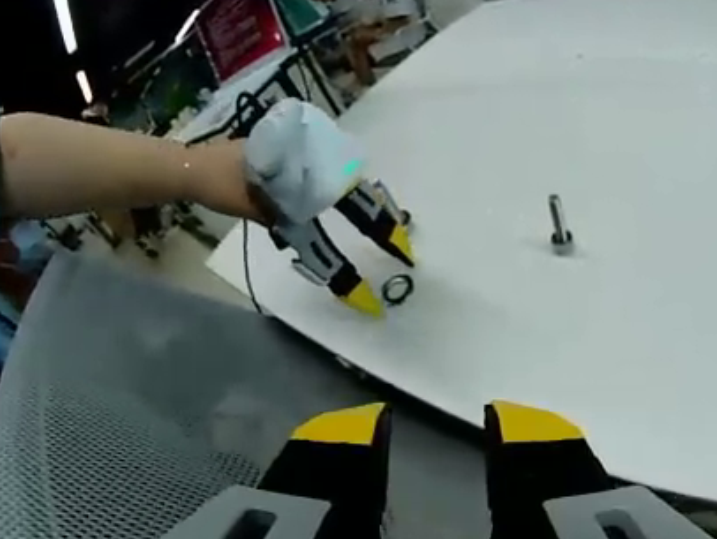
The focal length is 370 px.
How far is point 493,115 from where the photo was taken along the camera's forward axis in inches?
19.00

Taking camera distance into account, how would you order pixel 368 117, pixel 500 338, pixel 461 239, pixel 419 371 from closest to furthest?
pixel 500 338 → pixel 419 371 → pixel 461 239 → pixel 368 117

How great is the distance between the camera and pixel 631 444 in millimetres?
171

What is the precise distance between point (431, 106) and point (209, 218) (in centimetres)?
217.3

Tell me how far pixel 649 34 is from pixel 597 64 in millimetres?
179

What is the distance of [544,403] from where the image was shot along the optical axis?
22.4 centimetres

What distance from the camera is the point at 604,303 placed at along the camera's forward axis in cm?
24.0

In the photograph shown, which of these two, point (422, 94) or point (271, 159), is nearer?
point (271, 159)

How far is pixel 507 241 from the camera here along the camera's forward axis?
1.085ft

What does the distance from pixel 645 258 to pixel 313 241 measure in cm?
27.5

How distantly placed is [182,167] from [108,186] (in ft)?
0.268

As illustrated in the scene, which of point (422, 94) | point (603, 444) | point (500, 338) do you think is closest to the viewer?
point (603, 444)

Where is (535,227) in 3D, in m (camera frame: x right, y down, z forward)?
(0.166, -0.039, 0.322)

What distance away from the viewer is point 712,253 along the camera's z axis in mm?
199

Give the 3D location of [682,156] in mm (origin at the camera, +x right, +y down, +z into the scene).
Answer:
(330, -113, 263)

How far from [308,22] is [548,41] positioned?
1669 millimetres

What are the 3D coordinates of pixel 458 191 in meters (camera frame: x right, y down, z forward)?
(0.114, -0.090, 0.413)

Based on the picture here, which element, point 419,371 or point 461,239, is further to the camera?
point 461,239

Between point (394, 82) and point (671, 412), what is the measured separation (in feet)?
2.691

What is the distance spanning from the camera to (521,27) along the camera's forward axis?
26.79 inches

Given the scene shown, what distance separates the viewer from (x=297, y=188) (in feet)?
0.753

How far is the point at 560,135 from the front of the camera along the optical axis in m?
0.383

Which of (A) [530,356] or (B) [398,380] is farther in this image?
(B) [398,380]
